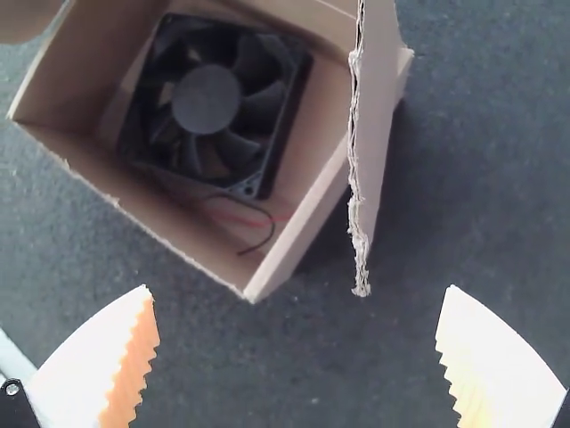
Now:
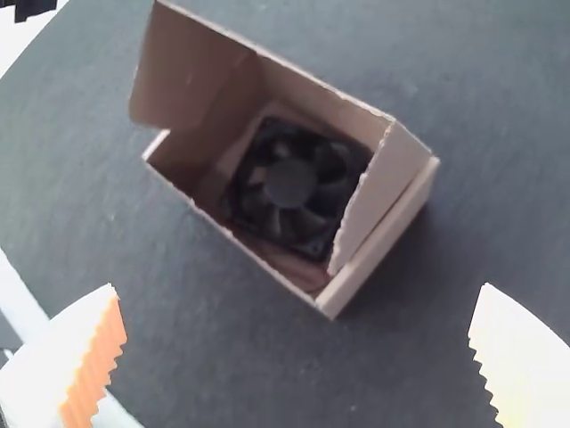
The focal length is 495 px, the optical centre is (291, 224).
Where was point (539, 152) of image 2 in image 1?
[557, 46]
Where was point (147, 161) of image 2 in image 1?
[13, 119]
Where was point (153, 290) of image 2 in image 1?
[65, 257]
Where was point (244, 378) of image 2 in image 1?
[179, 363]
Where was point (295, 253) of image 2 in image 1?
[223, 199]
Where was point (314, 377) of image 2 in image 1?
[264, 361]
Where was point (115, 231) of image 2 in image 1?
[19, 188]
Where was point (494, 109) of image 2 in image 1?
out of view
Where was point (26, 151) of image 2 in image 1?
out of view
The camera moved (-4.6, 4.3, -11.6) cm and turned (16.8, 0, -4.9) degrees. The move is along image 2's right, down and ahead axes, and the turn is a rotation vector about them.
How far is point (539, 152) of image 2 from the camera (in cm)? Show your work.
Same point in image 1: (557, 46)
Lens distortion: too large to triangulate
Estimated depth ≈ 39.2 cm
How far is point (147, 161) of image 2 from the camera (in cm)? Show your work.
Same point in image 1: (13, 119)
Lens distortion: too large to triangulate
Estimated depth ≈ 35.2 cm
